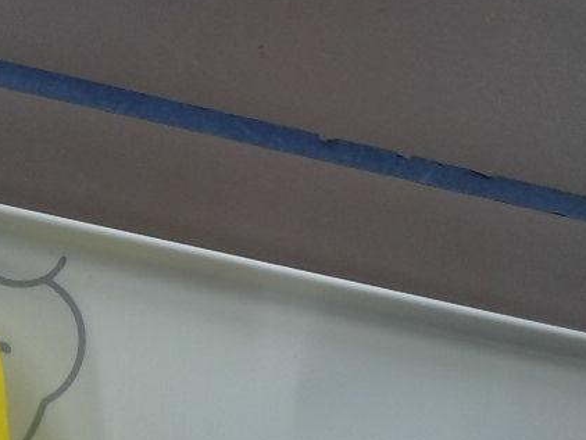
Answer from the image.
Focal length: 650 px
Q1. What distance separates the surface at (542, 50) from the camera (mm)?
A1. 265

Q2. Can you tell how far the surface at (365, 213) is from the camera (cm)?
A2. 24.1

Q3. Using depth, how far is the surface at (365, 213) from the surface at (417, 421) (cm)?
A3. 7.5

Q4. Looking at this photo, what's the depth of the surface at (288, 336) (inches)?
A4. 9.0

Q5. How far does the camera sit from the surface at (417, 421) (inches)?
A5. 9.1

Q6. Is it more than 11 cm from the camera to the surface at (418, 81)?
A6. Yes.

